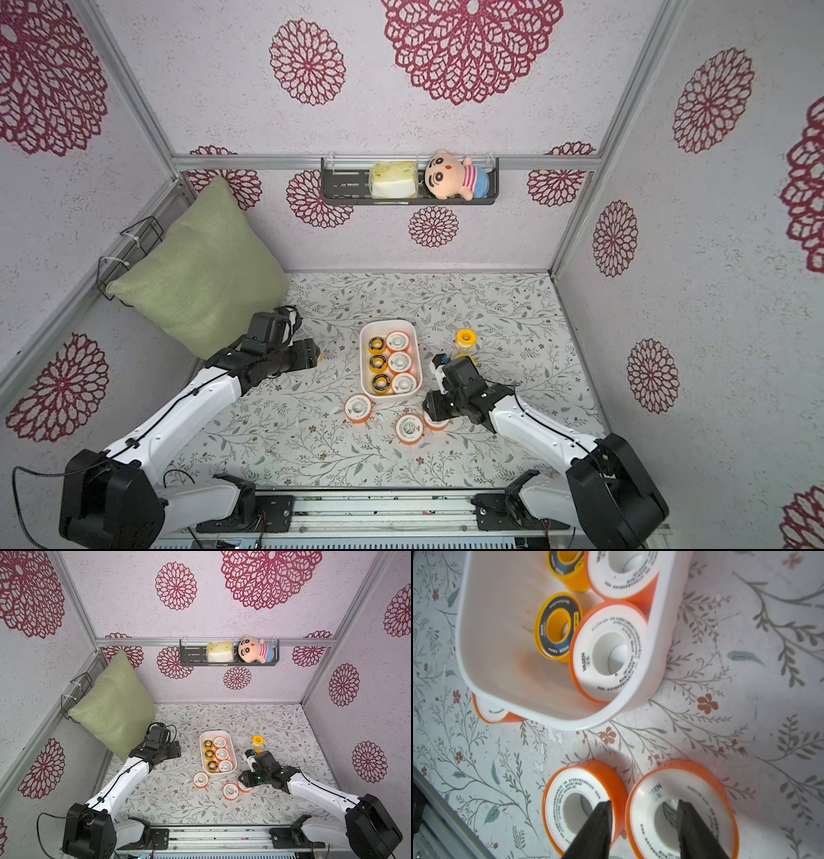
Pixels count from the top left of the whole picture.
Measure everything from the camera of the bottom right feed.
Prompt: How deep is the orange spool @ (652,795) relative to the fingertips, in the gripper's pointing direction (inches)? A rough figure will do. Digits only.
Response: 1

